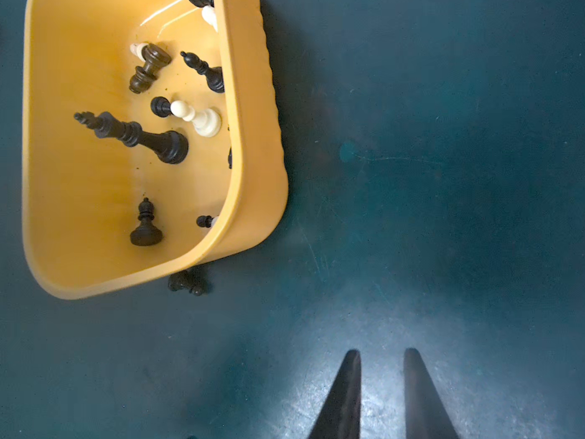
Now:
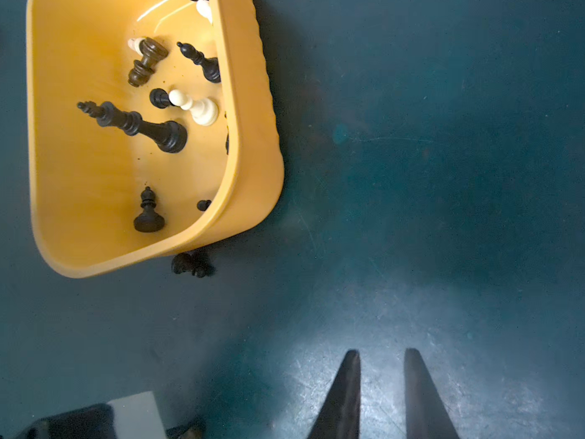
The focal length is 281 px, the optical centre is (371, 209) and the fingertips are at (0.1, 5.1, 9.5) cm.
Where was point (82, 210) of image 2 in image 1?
[77, 223]
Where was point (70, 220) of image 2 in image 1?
[64, 234]
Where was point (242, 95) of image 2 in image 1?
[246, 106]
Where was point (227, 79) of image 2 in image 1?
[231, 89]
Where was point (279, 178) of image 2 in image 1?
[283, 195]
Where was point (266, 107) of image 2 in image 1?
[271, 120]
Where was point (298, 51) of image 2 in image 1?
[306, 63]
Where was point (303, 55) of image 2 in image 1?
[311, 68]
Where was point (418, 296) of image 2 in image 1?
[425, 326]
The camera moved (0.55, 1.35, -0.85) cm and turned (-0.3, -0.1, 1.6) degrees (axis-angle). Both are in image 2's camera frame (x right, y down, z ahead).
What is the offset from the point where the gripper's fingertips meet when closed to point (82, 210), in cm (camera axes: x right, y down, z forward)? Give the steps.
Same point in image 1: (77, 223)
Lens distortion: small
Without the rotation = (77, 223) rotated by (0.3, 0.1, -1.6) degrees = (79, 230)
Disparity in y = 230 − 210 = 20 px
Pixels from centre = 230 − 209 = 21 px
Depth = (focal length × move down − pixels from centre × move ahead) / disparity = (281 × 1.35 − 21 × (-0.85)) / 20 = (379.35 − (-17.85)) / 20 = 397.2 / 20 = 19.9 cm
Right of the camera = (x − centre x) × depth / focal length = (82 − 371) × 19.9 / 281 = -20.5 cm
Down from the camera = (y − centre y) × depth / focal length = (210 − 209) × 19.9 / 281 = 0.1 cm
From the fingertips = (right, down, depth) − fingertips = (-20.5, 0.1, 19.9) − (0.1, 5.1, 9.5) = (-20.6, -5.0, 10.4) cm
Between the fingers? no
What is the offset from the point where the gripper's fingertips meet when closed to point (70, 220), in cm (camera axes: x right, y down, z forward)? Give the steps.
Same point in image 1: (64, 234)
Lens distortion: small
Without the rotation = (64, 234) rotated by (0.3, 0.1, -1.6) degrees = (66, 241)
Disparity in y = 241 − 220 = 21 px
Pixels from centre = 241 − 209 = 32 px
Depth = (focal length × move down − pixels from centre × move ahead) / disparity = (281 × 1.35 − 32 × (-0.85)) / 21 = (379.35 − (-27.2)) / 21 = 406.55 / 21 = 19.4 cm
Right of the camera = (x − centre x) × depth / focal length = (70 − 371) × 19.4 / 281 = -20.8 cm
Down from the camera = (y − centre y) × depth / focal length = (220 − 209) × 19.4 / 281 = 0.8 cm
From the fingertips = (right, down, depth) − fingertips = (-20.8, 0.8, 19.4) − (0.1, 5.1, 9.5) = (-20.9, -4.3, 9.9) cm
Between the fingers? no
